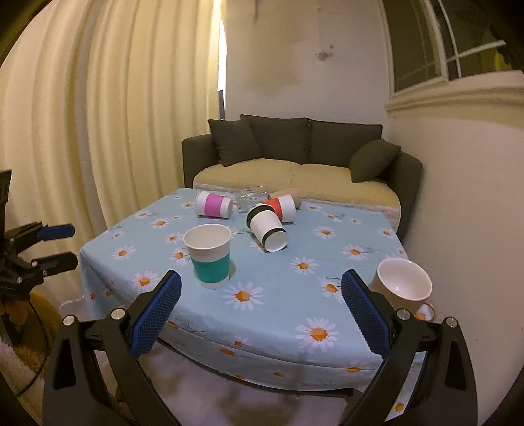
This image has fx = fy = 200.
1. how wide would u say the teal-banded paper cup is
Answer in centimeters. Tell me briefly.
roughly 6.0cm
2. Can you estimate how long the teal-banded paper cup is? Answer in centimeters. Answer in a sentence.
It's about 10.5cm long.
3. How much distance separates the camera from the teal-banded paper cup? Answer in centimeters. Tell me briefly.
Around 31.9cm.
